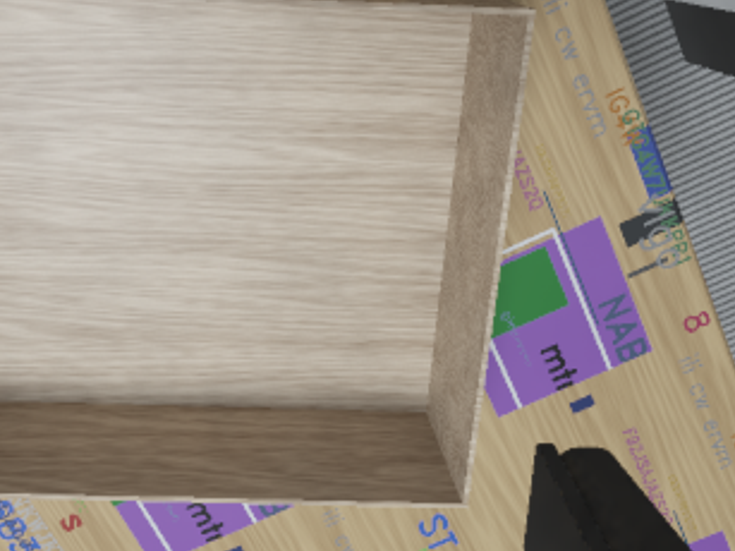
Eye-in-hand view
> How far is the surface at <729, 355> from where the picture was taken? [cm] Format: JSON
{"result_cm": 42.0}
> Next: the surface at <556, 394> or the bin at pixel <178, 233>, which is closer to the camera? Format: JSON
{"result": "bin at pixel <178, 233>"}
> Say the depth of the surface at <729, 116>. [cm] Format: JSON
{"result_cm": 126.8}
